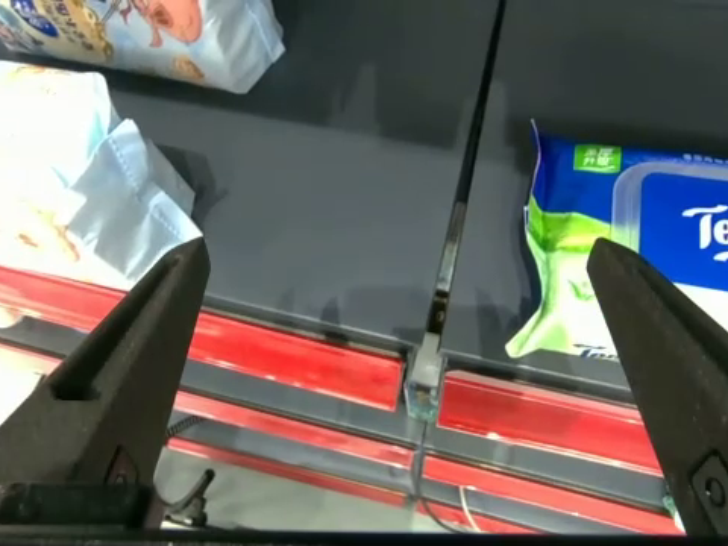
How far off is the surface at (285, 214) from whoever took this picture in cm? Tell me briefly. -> 30.8 centimetres from the camera.
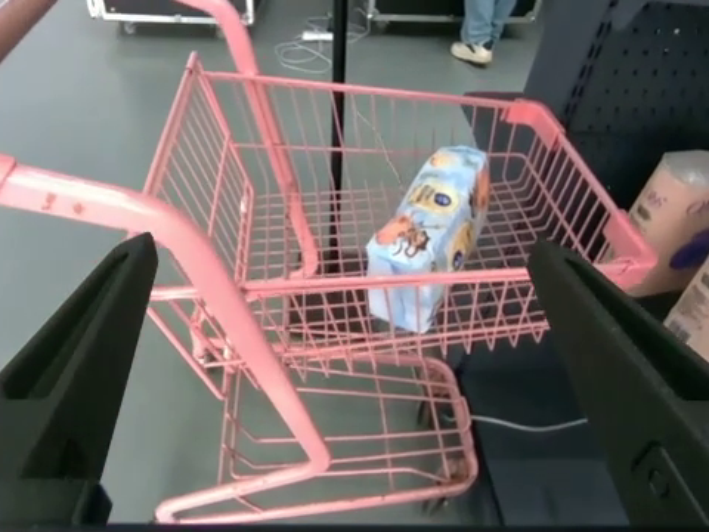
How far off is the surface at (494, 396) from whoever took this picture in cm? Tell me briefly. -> 102.7 centimetres from the camera.
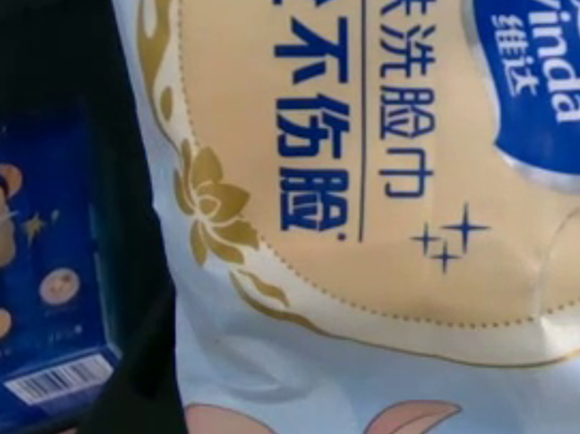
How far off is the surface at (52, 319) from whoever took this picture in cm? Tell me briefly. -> 31.3 centimetres from the camera.
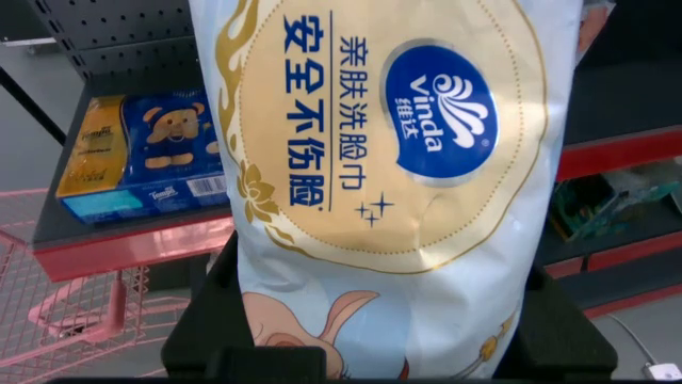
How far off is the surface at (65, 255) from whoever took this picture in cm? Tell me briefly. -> 36.7 centimetres from the camera.
